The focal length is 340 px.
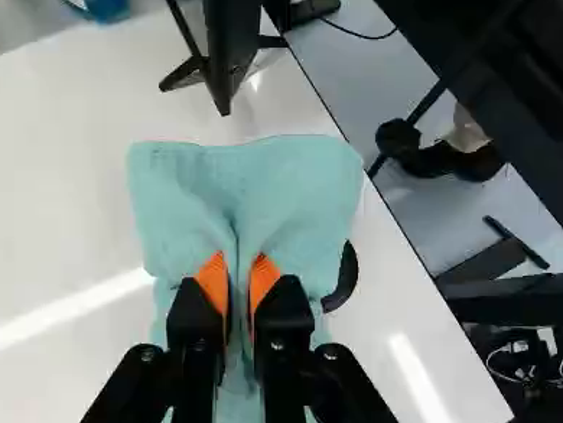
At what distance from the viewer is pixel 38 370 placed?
27.2 cm

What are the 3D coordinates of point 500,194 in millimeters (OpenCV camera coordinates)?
(728, -60, 1264)

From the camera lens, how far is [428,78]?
1360mm

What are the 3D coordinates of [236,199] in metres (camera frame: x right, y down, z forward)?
(-0.030, -0.008, 0.223)

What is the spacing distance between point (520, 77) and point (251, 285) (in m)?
0.313

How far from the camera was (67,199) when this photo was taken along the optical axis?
31.6 centimetres

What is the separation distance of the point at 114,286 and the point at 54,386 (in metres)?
0.094

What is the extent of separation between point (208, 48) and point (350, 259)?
0.216 meters

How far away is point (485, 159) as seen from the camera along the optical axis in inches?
47.24

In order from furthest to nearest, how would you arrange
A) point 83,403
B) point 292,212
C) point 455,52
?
1. point 455,52
2. point 83,403
3. point 292,212

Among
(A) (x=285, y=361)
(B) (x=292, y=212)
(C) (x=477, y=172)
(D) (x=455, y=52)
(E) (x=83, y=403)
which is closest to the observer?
(A) (x=285, y=361)

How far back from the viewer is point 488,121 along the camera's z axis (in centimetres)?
38.4

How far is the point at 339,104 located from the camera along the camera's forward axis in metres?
1.290

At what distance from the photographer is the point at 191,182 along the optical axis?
22.2 cm

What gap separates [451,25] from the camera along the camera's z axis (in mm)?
357

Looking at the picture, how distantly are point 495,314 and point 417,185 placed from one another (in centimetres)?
60.5

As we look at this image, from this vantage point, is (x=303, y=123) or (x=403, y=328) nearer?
(x=403, y=328)

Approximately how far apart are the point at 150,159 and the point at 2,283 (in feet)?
0.683

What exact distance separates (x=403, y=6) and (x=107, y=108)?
347 mm

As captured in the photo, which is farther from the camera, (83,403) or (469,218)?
(469,218)

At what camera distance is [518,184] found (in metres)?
1.281

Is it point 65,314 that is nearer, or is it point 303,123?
point 65,314

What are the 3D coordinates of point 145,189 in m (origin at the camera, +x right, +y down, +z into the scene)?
(-0.089, -0.014, 0.215)
